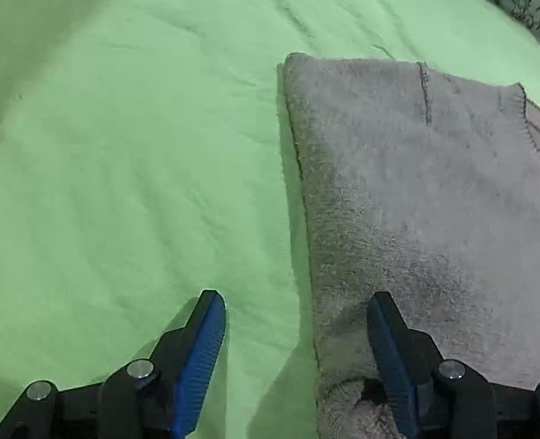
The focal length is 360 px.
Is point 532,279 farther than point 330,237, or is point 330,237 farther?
point 532,279

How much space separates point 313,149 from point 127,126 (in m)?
0.079

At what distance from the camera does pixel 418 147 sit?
171 mm

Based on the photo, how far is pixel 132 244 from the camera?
12.1cm

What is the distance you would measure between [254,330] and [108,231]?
0.062m

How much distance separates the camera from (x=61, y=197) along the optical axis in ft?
0.391

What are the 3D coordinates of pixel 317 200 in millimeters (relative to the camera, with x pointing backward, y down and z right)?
(-143, -7, 19)

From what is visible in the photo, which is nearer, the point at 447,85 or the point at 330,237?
the point at 330,237

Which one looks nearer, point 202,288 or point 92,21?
point 202,288

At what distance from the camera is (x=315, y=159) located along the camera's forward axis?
5.84 inches

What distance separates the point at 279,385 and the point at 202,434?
32mm

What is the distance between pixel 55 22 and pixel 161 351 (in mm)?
175

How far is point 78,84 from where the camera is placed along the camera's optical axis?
0.139 meters

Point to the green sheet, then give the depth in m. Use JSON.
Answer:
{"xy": [68, 142], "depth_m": 0.128}

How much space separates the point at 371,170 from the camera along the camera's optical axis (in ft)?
0.496

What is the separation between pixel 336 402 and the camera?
0.369 feet

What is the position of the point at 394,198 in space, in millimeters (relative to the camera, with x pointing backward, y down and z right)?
(-148, -9, 53)

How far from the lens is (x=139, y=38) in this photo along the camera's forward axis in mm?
159
